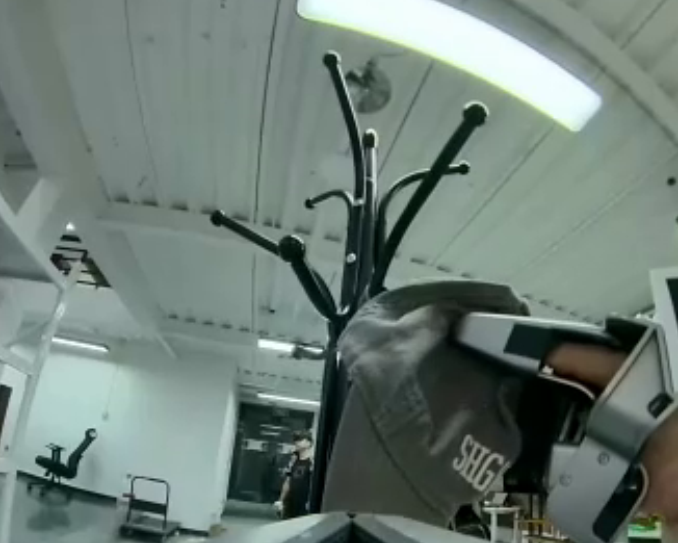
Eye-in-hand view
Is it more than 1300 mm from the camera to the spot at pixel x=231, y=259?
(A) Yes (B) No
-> A
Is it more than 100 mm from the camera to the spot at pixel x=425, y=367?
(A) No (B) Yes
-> B
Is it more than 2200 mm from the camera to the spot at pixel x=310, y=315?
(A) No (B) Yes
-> B
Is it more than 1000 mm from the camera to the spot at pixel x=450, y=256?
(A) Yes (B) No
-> A
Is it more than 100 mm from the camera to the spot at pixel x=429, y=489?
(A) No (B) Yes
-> B
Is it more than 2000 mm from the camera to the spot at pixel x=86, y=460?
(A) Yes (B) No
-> A
